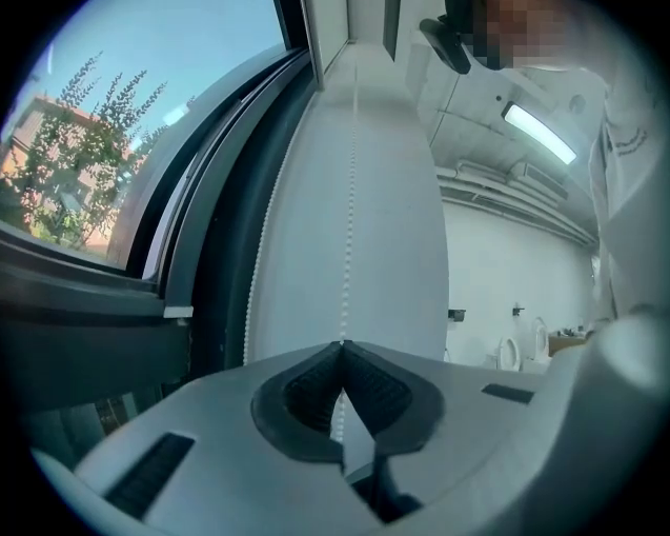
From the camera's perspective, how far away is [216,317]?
137 millimetres

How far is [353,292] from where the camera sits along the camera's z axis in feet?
0.537

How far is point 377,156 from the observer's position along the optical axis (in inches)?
7.65

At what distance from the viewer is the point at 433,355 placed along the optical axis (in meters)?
0.141

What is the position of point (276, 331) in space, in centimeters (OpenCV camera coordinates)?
(-6.6, 7.1, 16.5)

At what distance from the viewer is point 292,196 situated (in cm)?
19.6

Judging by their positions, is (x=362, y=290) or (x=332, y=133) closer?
(x=362, y=290)

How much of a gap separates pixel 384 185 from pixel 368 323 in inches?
6.57

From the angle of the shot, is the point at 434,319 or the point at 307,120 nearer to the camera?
the point at 434,319

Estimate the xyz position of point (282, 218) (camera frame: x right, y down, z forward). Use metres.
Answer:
(-0.067, -0.063, 0.191)

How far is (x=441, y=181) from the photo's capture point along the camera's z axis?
1.440m

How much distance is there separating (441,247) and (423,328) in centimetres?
9.1

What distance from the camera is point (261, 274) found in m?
0.179

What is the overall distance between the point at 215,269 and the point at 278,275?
0.069 meters

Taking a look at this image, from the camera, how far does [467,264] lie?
5.119ft

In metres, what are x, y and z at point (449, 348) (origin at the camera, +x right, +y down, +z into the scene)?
(1.261, 0.888, 1.416)

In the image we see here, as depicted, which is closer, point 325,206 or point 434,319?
point 434,319

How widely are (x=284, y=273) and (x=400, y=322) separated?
137 millimetres

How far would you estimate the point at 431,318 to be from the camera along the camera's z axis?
0.484 ft

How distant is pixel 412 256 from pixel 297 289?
132 mm
